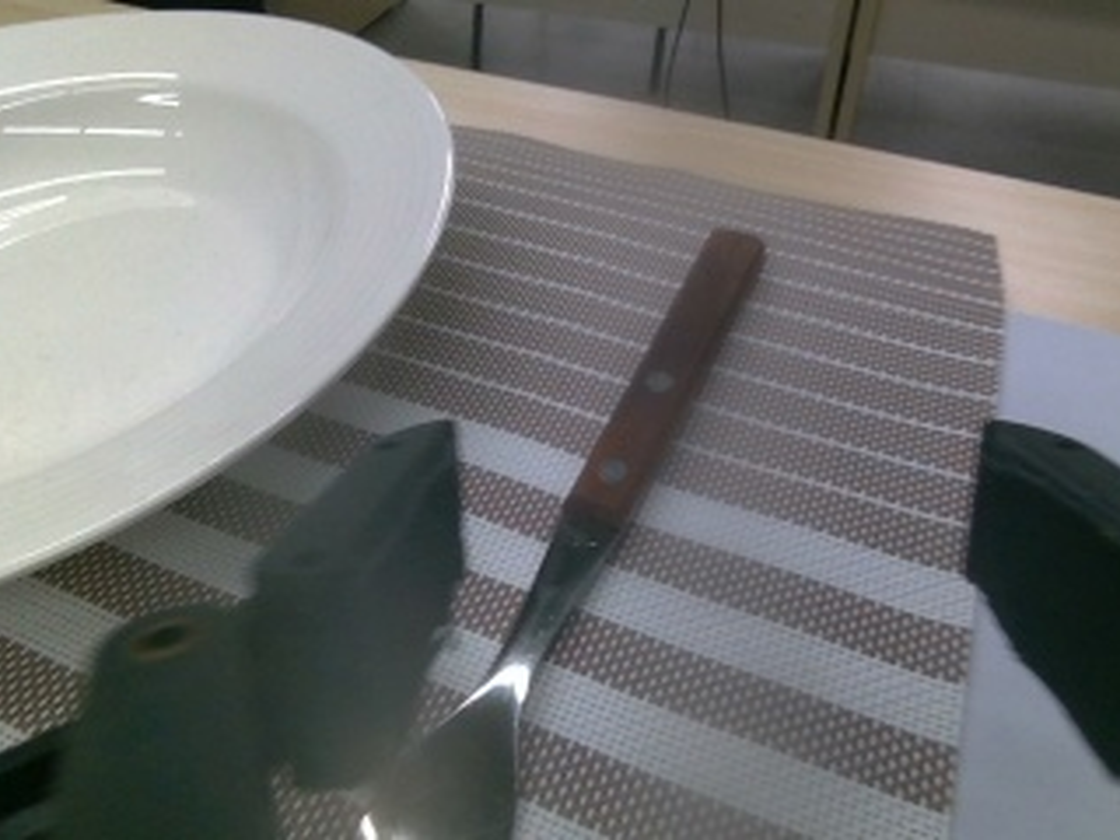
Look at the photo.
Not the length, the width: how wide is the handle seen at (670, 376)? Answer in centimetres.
1.4 centimeters
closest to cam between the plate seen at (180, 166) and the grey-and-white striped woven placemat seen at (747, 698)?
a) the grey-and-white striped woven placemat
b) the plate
a
